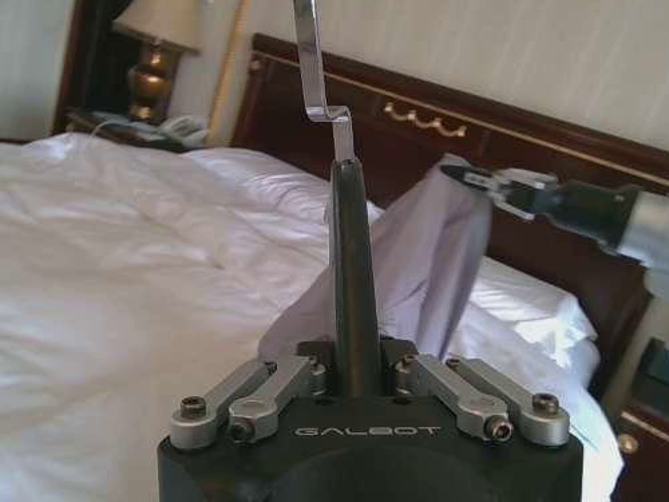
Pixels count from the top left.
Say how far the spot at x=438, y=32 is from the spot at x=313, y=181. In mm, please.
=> ~765 mm.
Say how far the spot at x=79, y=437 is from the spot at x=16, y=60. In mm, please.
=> ~3535 mm.
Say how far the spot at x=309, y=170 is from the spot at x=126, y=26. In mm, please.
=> ~1157 mm.
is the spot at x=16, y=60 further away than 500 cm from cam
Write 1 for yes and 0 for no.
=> 0
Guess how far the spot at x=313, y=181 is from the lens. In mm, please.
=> ~2166 mm.
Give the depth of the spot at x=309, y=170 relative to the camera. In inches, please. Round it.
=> ~94 in.
